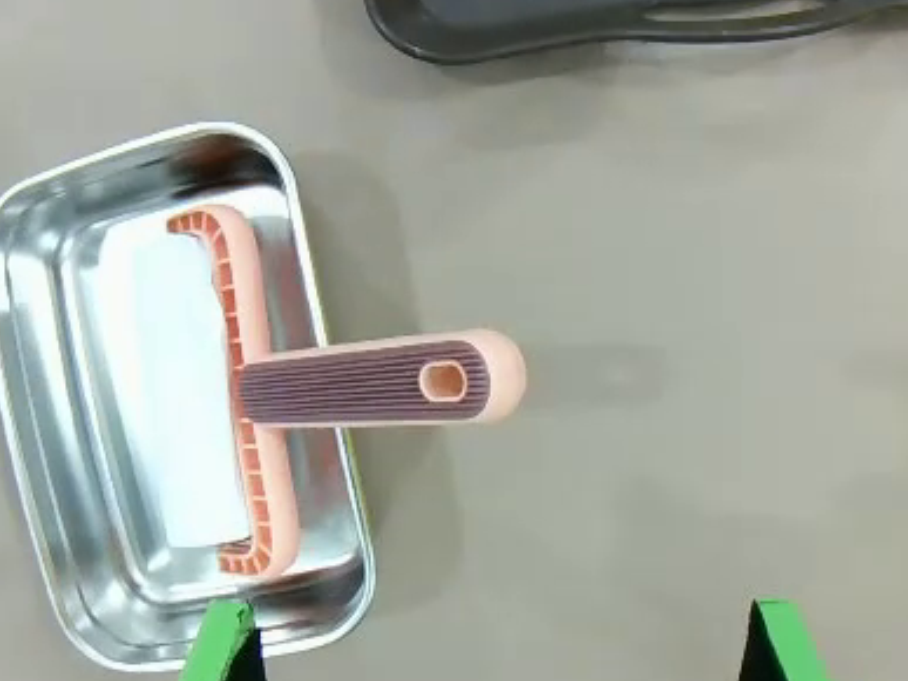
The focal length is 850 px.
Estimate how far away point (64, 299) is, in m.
0.32
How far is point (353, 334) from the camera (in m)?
0.33
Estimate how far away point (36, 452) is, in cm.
28.6
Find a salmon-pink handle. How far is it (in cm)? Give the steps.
Position in the image: (226, 233)
Edge pixels: (208, 205), (265, 579)
Span in the image = √((265 − 208)² + (579 − 205)²) = 378 px
True span ≈ 13.2 cm
Depth = focal length × true span ÷ span in the image = 850 × 13.2 ÷ 378 = 29.7 cm
